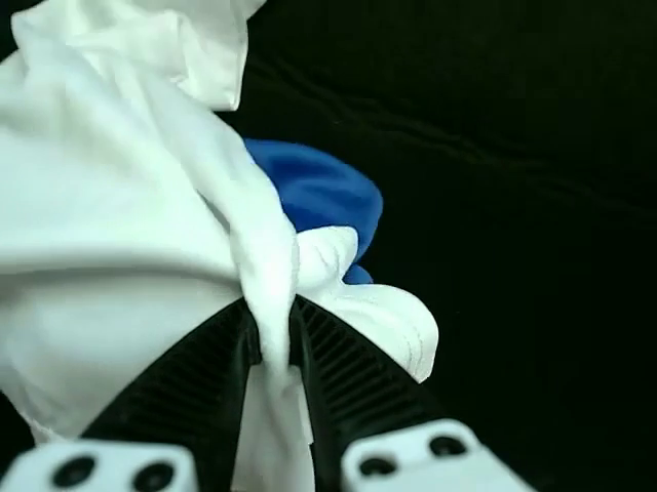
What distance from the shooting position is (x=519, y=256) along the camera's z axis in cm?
22.6

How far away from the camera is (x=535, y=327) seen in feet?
0.750

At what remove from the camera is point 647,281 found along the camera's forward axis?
0.724 ft

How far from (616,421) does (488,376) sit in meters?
0.065

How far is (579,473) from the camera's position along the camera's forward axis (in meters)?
0.233

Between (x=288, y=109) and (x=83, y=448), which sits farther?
(x=288, y=109)

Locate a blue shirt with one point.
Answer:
(319,193)

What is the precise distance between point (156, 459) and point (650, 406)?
24.6cm

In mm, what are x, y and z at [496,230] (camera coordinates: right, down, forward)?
(87, -4, 226)

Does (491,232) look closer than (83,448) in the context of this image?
No

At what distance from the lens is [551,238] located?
223 mm

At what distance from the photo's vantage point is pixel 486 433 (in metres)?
0.236

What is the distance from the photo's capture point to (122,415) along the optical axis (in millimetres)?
87

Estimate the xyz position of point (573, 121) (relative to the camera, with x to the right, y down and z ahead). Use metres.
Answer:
(0.118, -0.054, 0.216)

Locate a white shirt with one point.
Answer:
(113, 205)

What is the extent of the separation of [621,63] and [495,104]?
57 mm

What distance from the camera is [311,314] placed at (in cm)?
13.0

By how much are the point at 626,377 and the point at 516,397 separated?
0.052 meters
